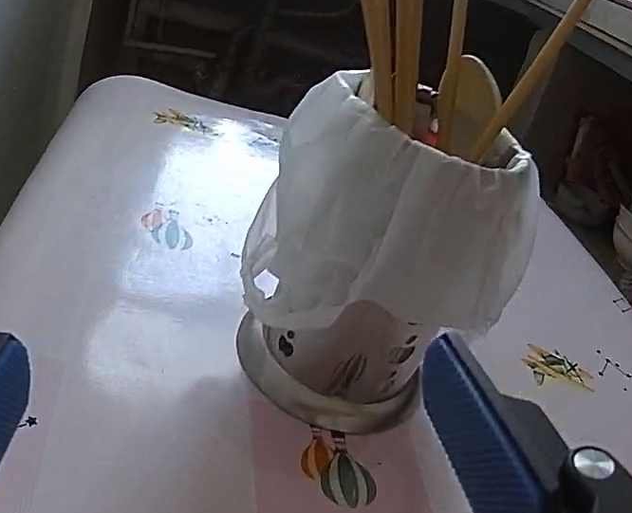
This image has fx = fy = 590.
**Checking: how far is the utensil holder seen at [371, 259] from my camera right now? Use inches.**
9.5 inches, roughly.

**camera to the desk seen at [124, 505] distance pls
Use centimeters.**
I'd estimate 23.1 centimeters.

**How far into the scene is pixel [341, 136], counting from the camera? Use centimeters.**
Its depth is about 24.4 centimeters.

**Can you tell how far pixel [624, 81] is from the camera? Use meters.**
The camera is 1.100 meters from pixel [624, 81].

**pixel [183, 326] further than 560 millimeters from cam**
no

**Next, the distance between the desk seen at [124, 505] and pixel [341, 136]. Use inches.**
7.3 inches

